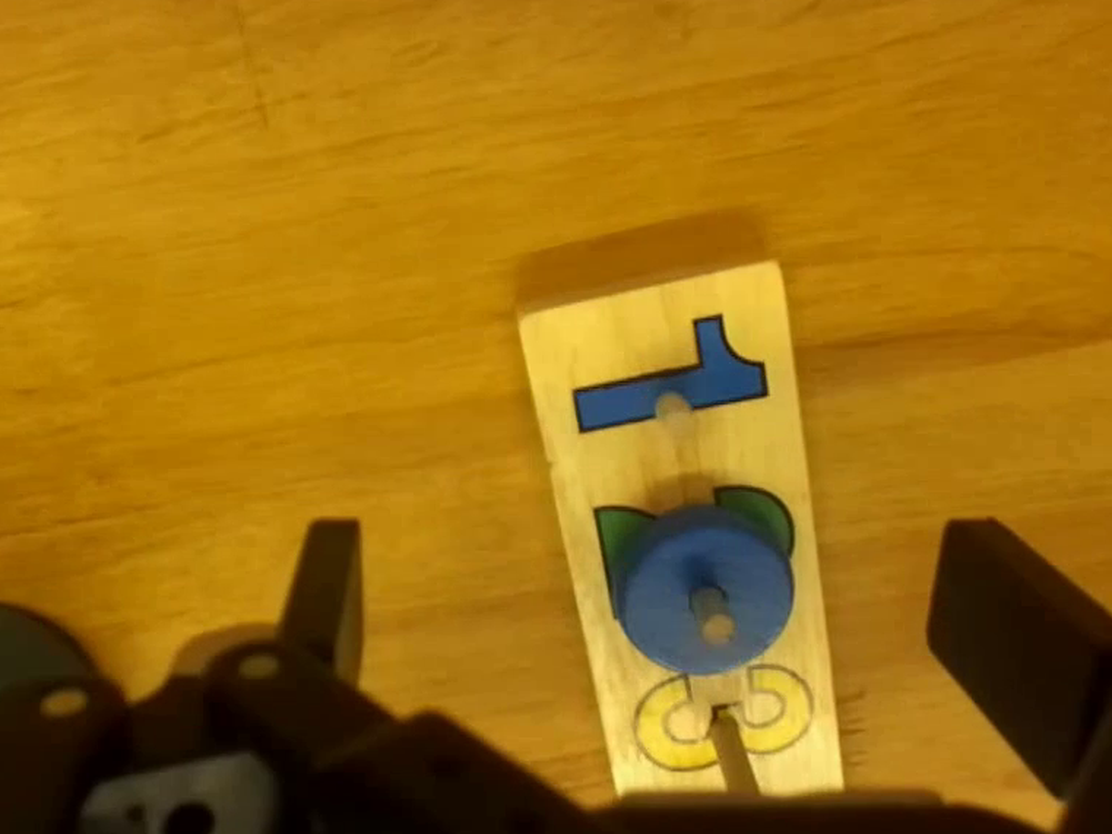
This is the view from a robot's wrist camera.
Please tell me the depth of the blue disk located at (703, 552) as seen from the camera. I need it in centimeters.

22 centimeters

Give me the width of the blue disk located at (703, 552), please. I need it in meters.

0.04 meters

